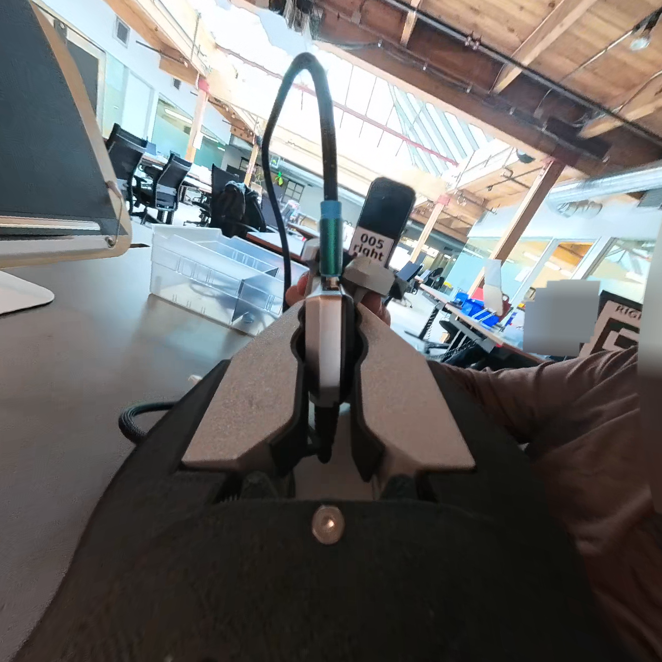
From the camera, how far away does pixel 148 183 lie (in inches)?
129.63

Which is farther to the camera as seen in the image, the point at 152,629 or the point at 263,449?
the point at 263,449

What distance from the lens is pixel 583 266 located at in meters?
4.174

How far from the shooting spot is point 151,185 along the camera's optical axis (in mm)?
3296

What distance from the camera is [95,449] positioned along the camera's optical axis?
7.52 inches

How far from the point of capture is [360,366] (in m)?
0.091

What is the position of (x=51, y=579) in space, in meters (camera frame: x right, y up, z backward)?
(-0.132, -0.117, -0.131)

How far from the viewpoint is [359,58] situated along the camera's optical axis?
343.7 cm

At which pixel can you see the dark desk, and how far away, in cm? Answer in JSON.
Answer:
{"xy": [89, 358], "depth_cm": 26.1}

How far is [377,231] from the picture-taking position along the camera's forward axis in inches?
10.57

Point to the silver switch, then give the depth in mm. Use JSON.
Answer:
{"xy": [324, 343], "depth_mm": 99}

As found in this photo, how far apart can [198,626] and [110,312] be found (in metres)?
0.398

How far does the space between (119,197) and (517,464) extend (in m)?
0.432

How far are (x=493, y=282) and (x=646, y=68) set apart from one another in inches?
106.22

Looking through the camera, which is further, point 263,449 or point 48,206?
point 48,206

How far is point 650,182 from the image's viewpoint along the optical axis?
9.496 ft

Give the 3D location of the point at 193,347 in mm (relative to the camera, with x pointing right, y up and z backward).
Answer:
(-171, -20, -347)

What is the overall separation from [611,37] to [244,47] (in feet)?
16.343

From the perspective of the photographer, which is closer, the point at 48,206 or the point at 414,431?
the point at 414,431
